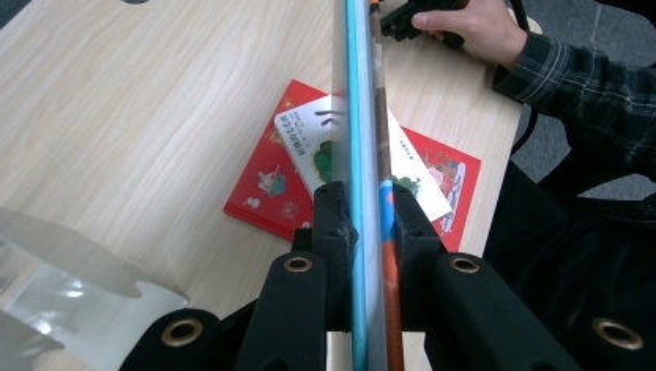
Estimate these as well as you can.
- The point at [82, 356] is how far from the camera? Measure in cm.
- 30 cm
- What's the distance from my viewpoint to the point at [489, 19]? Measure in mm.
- 395 mm
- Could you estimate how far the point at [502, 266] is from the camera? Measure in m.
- 0.46 m
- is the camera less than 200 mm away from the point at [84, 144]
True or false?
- False
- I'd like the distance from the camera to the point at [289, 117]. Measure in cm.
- 38 cm
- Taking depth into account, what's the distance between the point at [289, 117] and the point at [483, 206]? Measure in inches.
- 10 in
